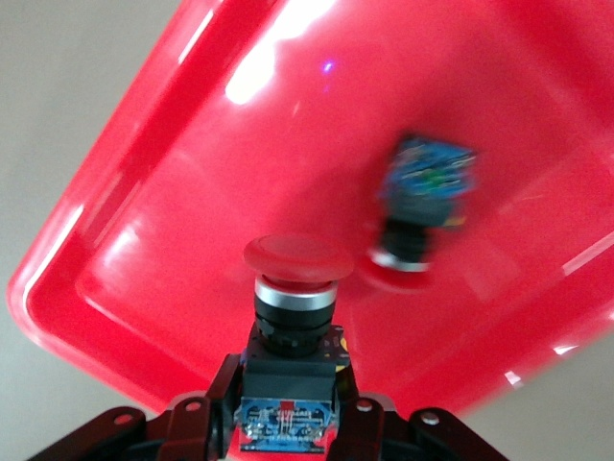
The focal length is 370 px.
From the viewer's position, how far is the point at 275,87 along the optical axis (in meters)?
0.19

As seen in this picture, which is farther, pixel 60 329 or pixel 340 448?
pixel 60 329

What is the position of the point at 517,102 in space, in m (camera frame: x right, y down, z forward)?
(0.104, -0.066, 0.185)

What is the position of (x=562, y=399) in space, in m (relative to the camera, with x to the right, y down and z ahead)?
(0.187, 0.122, 0.273)

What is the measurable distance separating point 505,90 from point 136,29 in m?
0.18

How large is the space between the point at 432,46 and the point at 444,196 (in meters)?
0.07

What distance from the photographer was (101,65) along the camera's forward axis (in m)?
0.19

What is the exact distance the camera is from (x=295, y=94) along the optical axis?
18.9 centimetres

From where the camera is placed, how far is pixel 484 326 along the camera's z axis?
245mm

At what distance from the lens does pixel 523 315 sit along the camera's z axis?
23.3 centimetres

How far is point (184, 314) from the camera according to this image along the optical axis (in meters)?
0.26

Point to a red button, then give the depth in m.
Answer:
(291, 288), 0.136 m

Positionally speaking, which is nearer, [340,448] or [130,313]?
[340,448]

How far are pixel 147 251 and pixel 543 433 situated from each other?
0.33m

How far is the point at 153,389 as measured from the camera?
0.25 m

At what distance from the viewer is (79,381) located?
29.9 centimetres

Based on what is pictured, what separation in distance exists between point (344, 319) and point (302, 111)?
0.446 ft

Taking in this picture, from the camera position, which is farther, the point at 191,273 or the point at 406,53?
the point at 191,273
